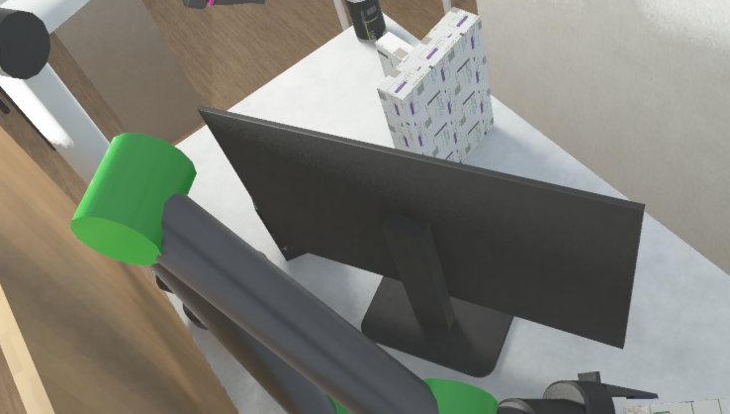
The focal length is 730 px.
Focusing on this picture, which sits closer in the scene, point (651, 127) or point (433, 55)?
point (433, 55)

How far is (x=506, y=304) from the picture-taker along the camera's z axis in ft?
3.37

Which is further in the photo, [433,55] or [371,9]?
[371,9]

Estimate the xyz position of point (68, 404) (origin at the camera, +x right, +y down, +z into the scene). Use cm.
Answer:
(-25.9, 17.3, 64.0)

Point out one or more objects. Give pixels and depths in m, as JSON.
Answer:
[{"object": "box", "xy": [441, 91], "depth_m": 1.141}, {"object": "can", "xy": [365, 11], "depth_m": 1.454}, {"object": "monitor", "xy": [441, 239], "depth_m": 0.946}]

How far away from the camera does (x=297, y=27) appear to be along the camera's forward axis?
288.6 cm

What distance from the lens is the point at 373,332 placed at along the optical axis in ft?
3.78

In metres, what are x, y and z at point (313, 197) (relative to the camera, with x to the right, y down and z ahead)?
(-0.071, -0.013, 1.006)

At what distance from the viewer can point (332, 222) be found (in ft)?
3.43

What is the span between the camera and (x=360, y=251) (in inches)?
42.85

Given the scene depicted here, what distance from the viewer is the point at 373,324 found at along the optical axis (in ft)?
3.80

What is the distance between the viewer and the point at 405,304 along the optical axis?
3.826 ft

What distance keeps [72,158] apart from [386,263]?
0.46m

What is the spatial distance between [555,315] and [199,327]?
0.59 m

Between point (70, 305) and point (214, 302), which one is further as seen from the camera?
point (70, 305)

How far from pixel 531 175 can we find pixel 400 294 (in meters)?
0.31

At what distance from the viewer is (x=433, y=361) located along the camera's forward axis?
1.10 m

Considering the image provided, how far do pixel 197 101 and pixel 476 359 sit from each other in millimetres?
1821
